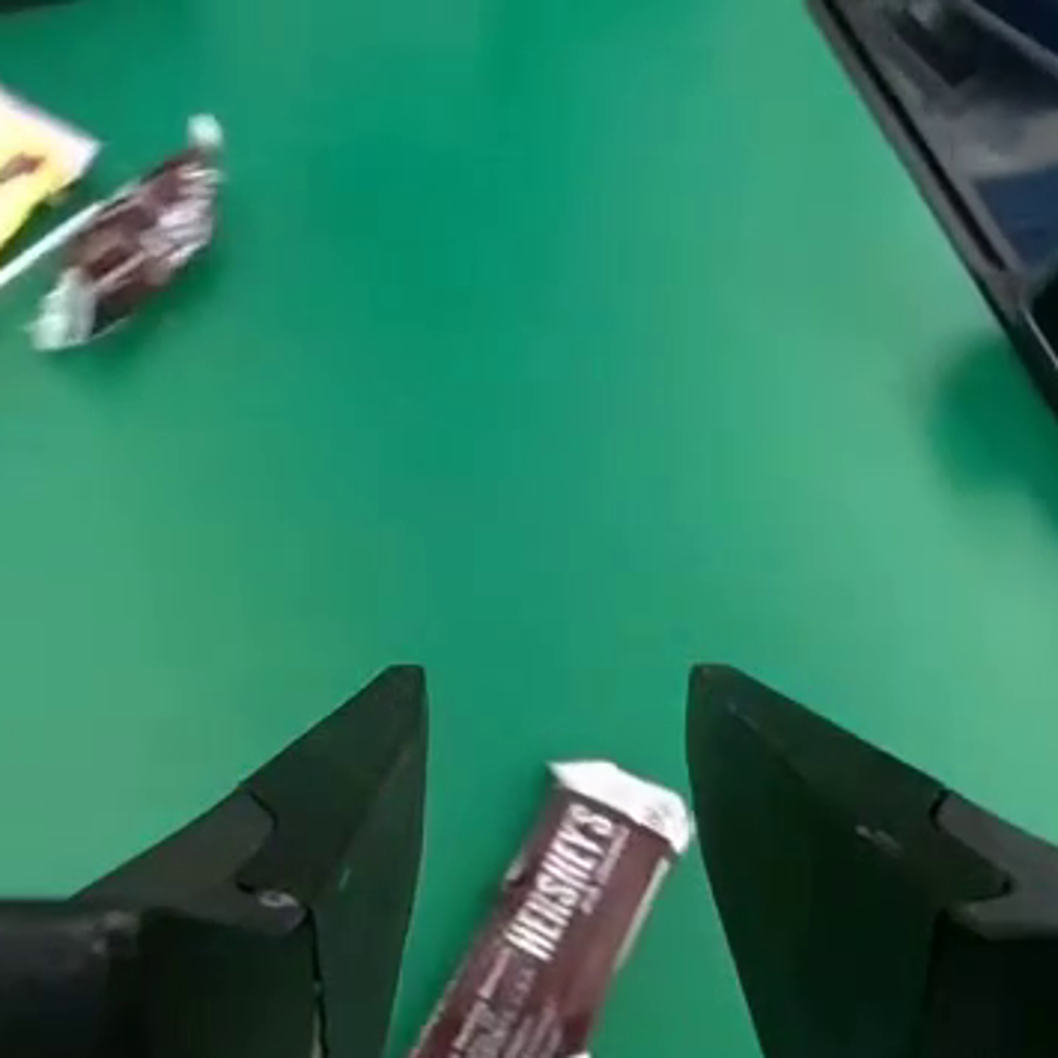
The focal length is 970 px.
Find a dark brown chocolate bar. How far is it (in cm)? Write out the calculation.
Position in the image: (552, 910)
Edges: (492, 909), (618, 970)
Apparent size = sqrt((618 - 492)^2 + (970 - 909)^2) = 140 px
Real size: about 2.7 cm
Depth = focal length * real size / apparent size = 970 * 2.7 / 140 = 18.7 cm
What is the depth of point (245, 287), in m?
0.260
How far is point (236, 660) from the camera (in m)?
0.213
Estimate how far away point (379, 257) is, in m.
0.271
